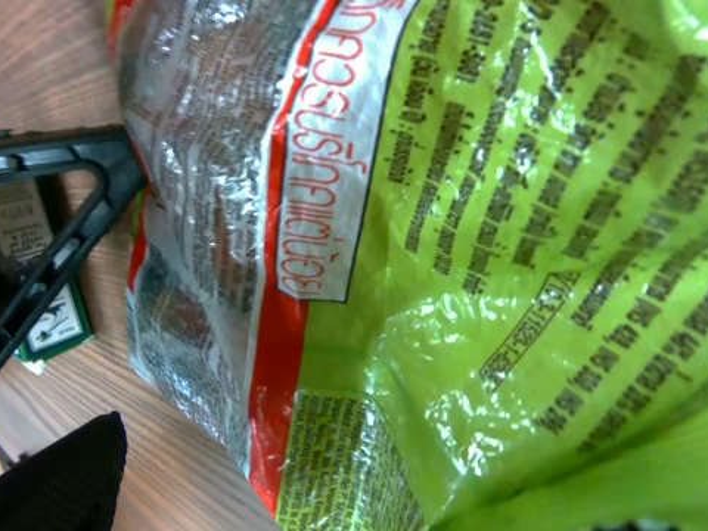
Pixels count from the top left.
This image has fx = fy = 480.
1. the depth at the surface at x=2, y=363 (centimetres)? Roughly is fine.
12 cm
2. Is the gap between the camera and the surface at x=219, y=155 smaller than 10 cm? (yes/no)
yes
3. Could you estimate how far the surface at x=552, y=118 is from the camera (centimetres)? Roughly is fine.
6 cm
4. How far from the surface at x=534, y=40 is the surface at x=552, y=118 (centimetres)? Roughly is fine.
1 cm
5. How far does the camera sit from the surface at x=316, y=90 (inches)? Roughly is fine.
3 in
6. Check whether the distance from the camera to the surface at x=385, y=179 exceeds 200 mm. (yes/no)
no
